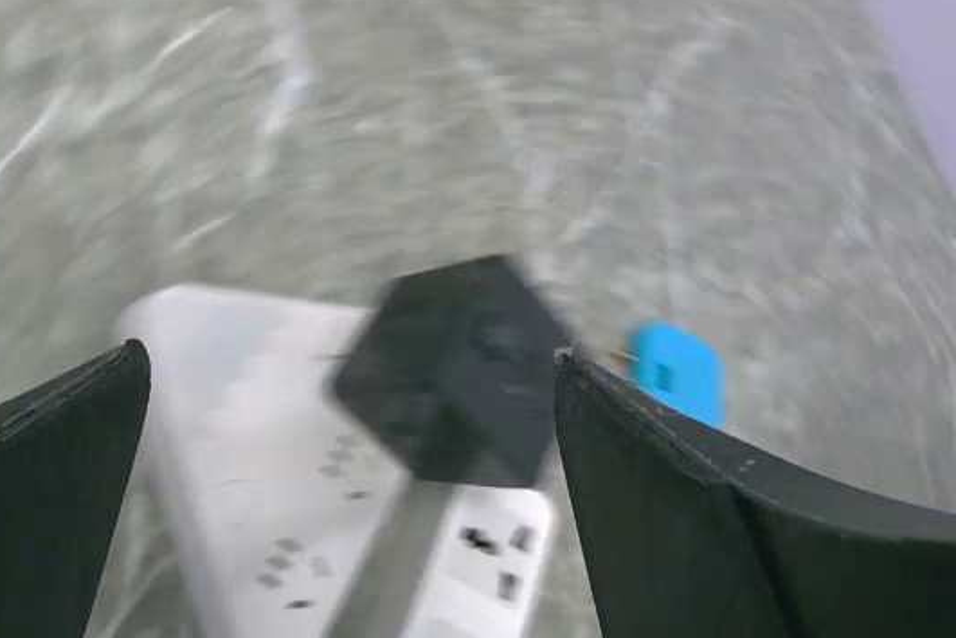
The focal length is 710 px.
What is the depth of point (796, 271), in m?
0.483
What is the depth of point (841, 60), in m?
0.621
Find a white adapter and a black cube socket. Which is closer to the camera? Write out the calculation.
White adapter: at (278, 489), depth ≈ 23.7 cm
Black cube socket: at (445, 375), depth ≈ 21.2 cm
Compare the depths: 21.2 < 23.7
Answer: black cube socket
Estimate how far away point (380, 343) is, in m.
0.245
